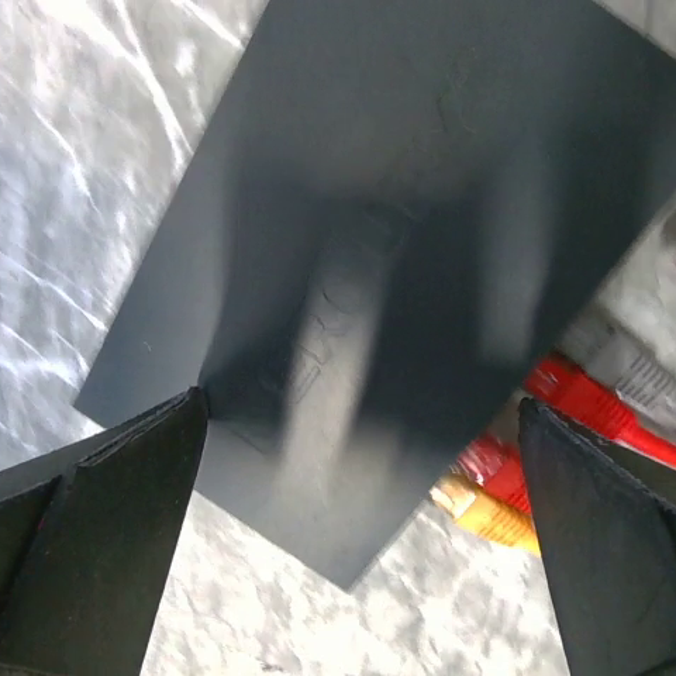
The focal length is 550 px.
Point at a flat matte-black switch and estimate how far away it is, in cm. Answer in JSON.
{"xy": [413, 211], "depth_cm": 12.9}
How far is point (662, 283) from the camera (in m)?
0.148
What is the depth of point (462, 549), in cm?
18.1
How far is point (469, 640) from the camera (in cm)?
19.1
